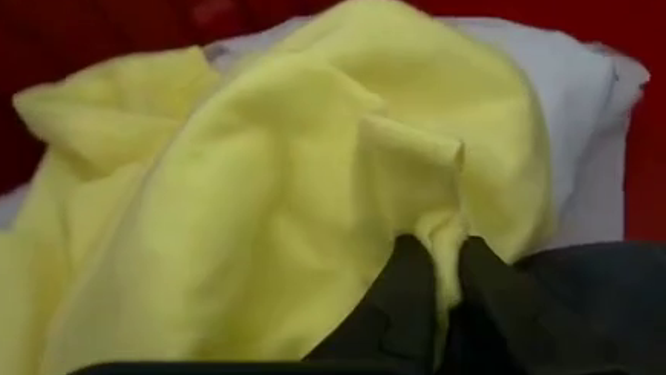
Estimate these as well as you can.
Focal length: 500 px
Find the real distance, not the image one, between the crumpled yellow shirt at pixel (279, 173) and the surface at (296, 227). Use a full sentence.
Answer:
The actual distance between the crumpled yellow shirt at pixel (279, 173) and the surface at (296, 227) is close to 1.5 centimeters.
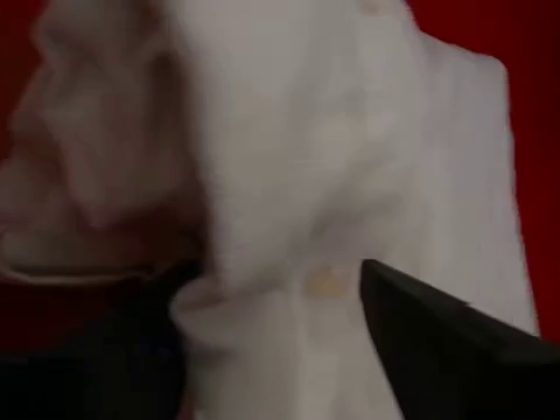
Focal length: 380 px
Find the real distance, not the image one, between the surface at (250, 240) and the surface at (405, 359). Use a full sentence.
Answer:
The actual distance between the surface at (250, 240) and the surface at (405, 359) is close to 4.3 centimeters.
